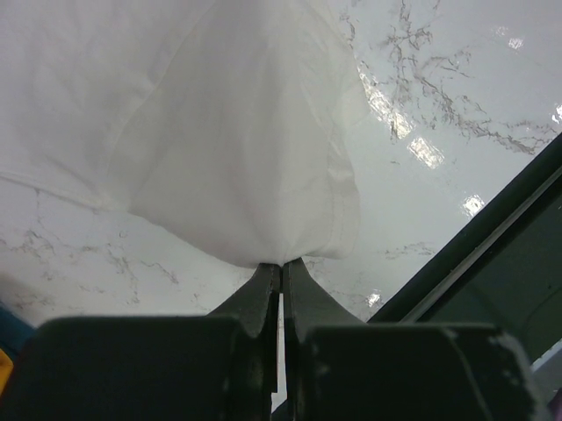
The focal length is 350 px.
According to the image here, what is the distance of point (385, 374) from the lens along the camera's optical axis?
3.1 centimetres

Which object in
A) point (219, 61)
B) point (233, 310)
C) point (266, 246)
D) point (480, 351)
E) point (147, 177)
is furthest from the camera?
point (147, 177)

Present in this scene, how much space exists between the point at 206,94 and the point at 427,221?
0.18 m

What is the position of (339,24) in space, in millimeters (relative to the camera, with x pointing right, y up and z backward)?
(32, 114, -207)

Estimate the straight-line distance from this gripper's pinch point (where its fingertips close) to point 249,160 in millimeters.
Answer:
59

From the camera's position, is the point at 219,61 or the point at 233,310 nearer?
the point at 233,310

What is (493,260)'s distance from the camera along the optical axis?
10.83 inches

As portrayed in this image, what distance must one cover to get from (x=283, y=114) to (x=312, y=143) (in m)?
0.03

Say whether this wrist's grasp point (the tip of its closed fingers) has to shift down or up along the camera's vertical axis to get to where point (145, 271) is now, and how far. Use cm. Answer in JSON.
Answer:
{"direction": "down", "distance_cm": 2.3}

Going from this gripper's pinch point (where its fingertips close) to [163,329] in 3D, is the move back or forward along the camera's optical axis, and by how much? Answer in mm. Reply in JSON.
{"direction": "back", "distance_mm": 116}

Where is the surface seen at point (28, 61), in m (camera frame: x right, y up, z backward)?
(-0.145, 0.084, -0.192)

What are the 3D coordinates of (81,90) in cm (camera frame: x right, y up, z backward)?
(-12.0, 7.1, -20.0)

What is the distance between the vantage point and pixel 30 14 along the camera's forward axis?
0.18 meters

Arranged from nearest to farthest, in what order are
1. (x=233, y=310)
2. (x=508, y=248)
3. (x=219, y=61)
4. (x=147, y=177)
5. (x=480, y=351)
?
(x=480, y=351) < (x=233, y=310) < (x=219, y=61) < (x=147, y=177) < (x=508, y=248)

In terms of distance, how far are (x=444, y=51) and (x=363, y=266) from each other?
157 mm

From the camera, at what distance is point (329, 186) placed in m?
0.22

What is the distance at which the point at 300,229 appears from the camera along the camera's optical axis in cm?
15.6

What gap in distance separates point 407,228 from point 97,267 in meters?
0.22

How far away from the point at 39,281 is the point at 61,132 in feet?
0.34

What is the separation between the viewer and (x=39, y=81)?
0.641 feet

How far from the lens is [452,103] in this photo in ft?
0.76

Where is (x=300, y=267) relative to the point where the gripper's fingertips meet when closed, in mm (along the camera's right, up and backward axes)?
(7, -1, 31)

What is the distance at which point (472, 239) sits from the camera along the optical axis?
0.27 meters

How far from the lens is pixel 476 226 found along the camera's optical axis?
0.871 ft

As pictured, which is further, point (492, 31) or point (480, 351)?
point (492, 31)

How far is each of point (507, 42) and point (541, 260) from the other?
0.17 m

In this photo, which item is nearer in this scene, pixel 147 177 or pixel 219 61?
pixel 219 61
